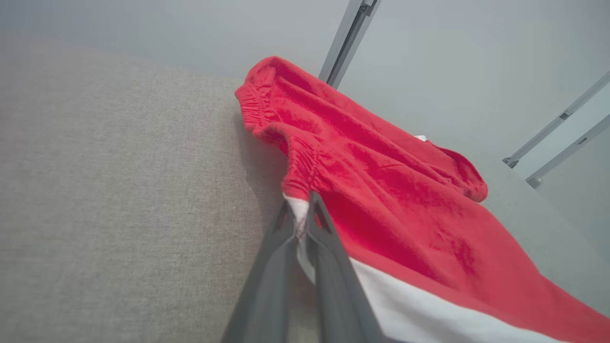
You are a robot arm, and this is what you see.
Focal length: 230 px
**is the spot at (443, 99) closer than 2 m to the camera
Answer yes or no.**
yes

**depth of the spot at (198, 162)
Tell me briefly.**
About 0.162 m from the camera.

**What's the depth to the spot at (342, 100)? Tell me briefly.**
About 0.245 m from the camera.

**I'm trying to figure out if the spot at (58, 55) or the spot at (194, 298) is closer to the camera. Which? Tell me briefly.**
The spot at (194, 298), by the look of it.

